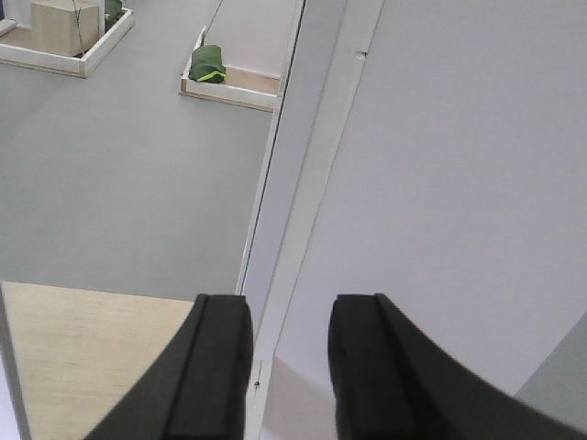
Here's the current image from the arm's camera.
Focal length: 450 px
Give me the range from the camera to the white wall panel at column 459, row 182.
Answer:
Around 479 mm.
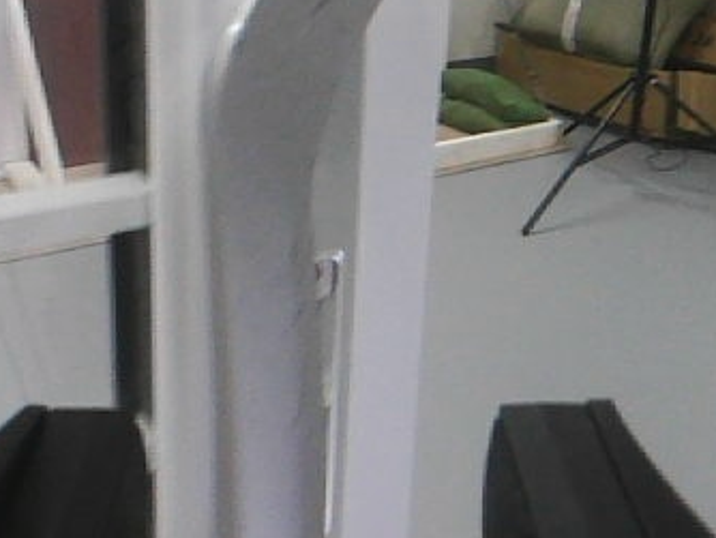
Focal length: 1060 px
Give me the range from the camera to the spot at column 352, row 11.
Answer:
Around 241 mm.
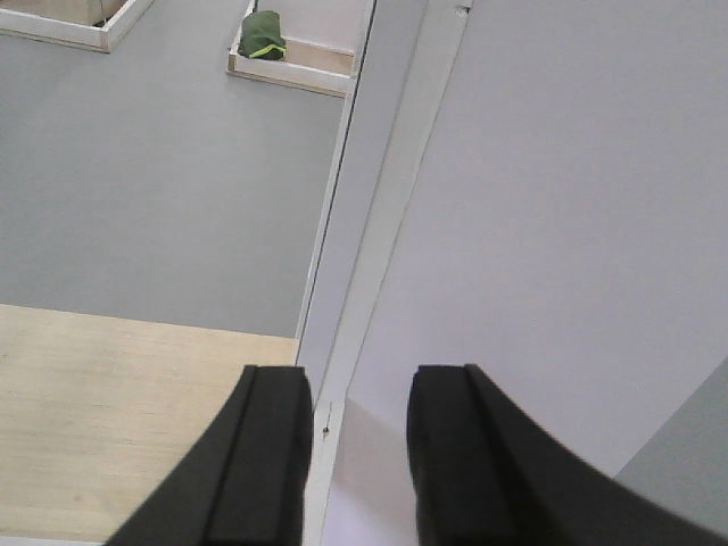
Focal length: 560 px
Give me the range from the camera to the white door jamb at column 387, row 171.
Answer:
Around 441 mm.
